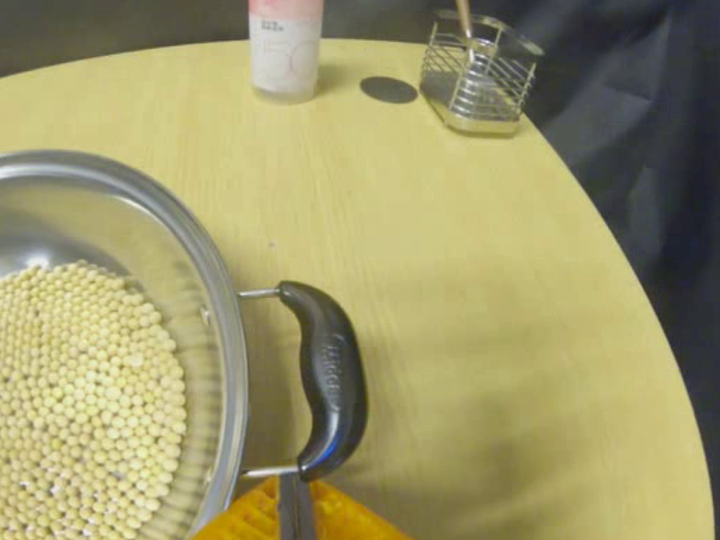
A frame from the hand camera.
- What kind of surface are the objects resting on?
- They are on a light, yellowish wood-look table with a curved edge.
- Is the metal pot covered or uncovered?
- The pot is uncovered, so its inside can be seen.
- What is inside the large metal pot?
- Many small, round, pale yellow beans are in the pot.
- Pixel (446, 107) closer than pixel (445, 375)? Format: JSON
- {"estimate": false}
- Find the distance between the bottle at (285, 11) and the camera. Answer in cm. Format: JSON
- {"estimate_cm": 29.5}
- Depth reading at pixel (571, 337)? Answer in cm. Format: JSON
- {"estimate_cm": 25.9}
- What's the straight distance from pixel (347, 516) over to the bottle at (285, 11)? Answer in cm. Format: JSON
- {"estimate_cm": 36.2}
